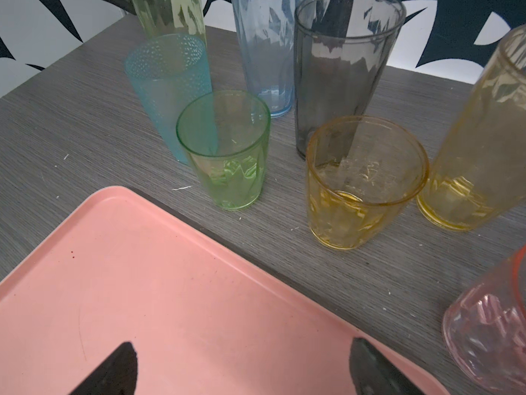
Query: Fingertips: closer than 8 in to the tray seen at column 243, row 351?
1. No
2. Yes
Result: 2.
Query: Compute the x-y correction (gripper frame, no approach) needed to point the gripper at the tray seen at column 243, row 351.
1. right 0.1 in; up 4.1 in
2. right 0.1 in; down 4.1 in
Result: 2.
